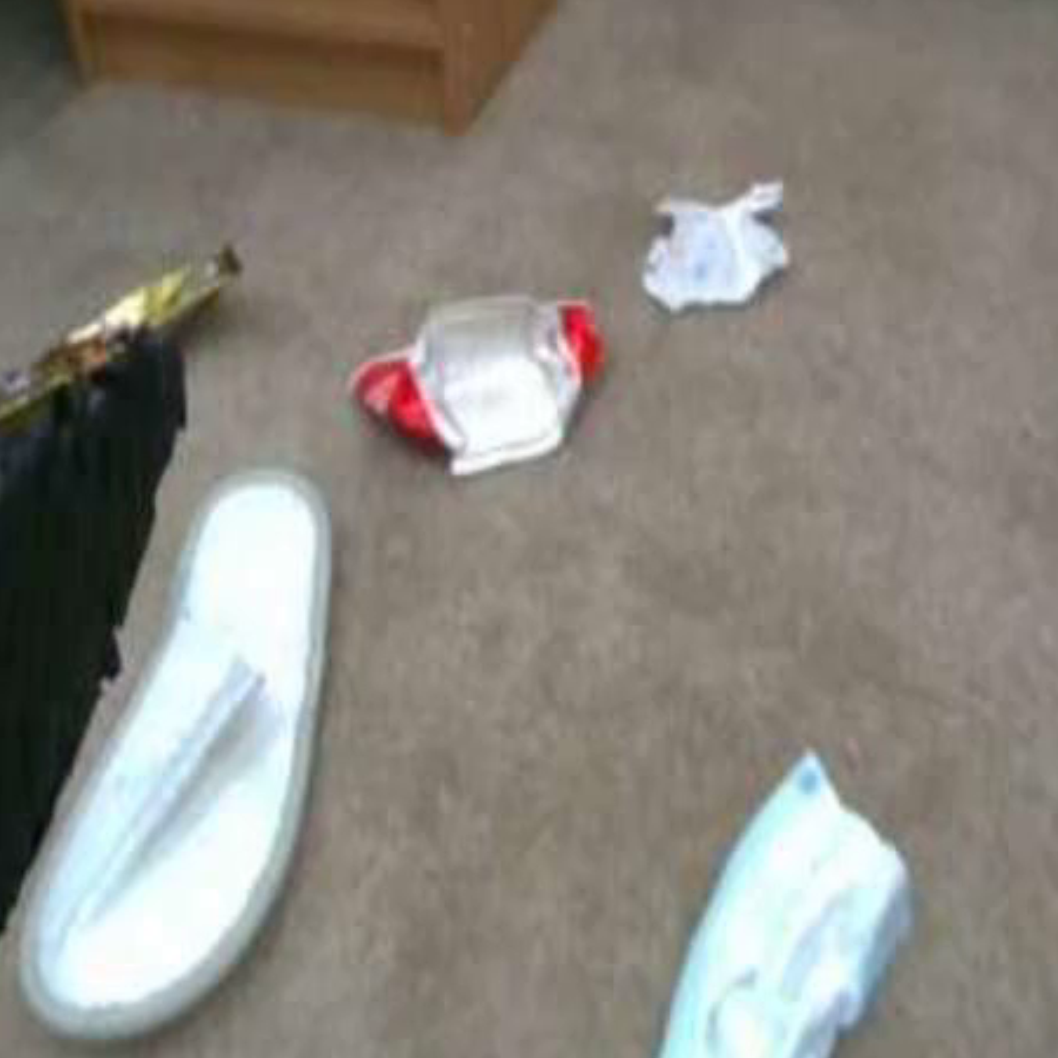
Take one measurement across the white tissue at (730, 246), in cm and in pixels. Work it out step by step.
True span ≈ 9.8 cm
Endpoints: (646, 256), (782, 240)
Span in the image = √((782 − 646)² + (256 − 240)²) = 137 px
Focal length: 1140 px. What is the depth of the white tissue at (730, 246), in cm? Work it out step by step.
Depth = focal length × true span / span in the image = 1140 × 9.8 / 137 = 81.5 cm
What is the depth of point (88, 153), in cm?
99.0
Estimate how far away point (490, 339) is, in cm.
69.8
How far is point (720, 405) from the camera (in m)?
0.721
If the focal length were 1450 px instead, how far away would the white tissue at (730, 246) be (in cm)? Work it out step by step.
Depth = focal length × true span / span in the image = 1450 × 9.8 / 137 = 103.7 cm
